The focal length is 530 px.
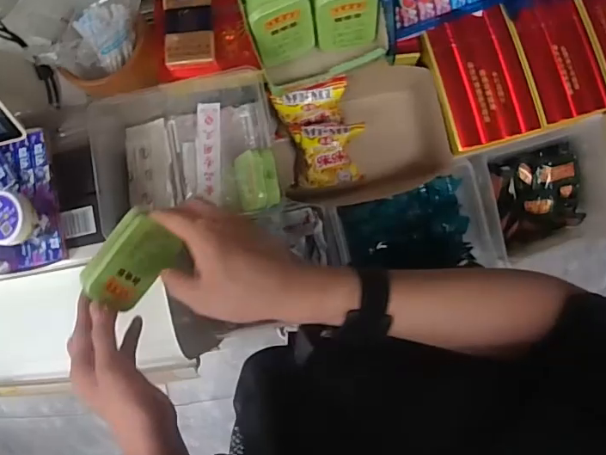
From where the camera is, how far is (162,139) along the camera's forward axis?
597mm

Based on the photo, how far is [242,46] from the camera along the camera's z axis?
21.46 inches

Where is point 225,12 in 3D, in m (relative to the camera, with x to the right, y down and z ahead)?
(-0.079, -0.234, 0.537)

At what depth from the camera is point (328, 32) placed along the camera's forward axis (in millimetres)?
502

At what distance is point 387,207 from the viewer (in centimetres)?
71.8

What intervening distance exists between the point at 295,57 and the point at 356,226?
26.4 centimetres

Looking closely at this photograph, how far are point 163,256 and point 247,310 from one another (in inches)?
5.20

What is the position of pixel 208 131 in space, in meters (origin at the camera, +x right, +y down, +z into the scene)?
(-0.107, -0.110, 0.589)

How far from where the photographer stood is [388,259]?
2.441 ft

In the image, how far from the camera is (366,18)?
48.6 centimetres

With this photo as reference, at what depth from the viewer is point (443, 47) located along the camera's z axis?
0.54m

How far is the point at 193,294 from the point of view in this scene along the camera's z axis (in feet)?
1.28

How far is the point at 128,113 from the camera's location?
586mm

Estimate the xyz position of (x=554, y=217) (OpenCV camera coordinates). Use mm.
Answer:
(391, -3, 749)

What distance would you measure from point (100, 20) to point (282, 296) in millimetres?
307
